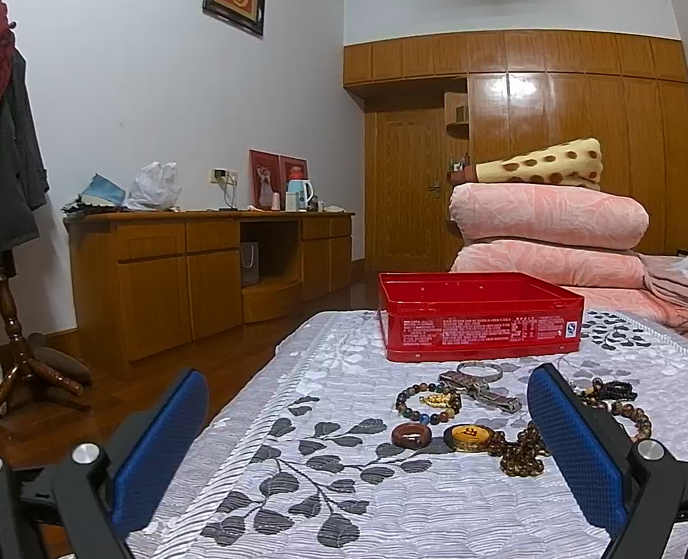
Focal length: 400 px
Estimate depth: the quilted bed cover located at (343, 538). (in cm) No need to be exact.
17 centimeters
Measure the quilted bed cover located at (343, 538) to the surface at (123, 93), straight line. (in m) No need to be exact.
2.19 meters
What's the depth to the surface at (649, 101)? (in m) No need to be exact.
2.53 meters
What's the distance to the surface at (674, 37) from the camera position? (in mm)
2270 millimeters
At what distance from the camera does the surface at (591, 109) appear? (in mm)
2808 millimeters
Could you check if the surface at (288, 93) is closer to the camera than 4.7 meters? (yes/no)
yes
